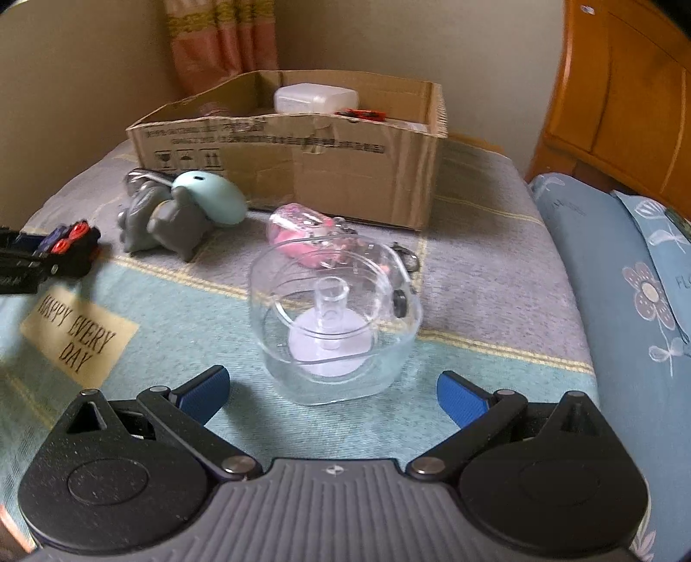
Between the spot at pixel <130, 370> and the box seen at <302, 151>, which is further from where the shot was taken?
That's the box seen at <302, 151>.

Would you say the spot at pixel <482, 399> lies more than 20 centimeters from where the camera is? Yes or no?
No.

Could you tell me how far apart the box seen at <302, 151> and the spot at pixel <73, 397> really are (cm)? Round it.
Estimated: 21 centimeters.

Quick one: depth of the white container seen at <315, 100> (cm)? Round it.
Its depth is about 31 centimeters.

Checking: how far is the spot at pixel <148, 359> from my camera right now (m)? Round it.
It's about 0.15 meters away.

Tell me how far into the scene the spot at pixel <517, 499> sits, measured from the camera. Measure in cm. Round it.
Roughly 4 centimeters.

